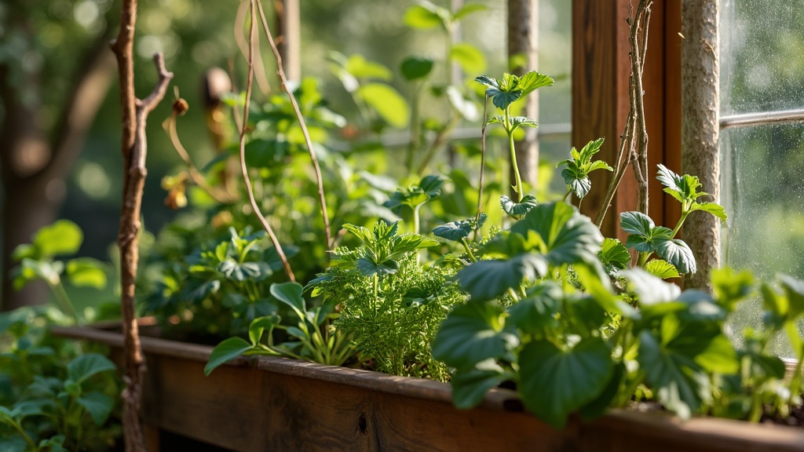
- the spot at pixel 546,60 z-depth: 152.5cm
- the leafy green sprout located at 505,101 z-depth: 95.1cm
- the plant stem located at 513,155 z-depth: 99.0cm
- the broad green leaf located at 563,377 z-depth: 78.1cm
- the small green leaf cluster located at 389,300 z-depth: 100.4cm
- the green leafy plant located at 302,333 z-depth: 108.2cm
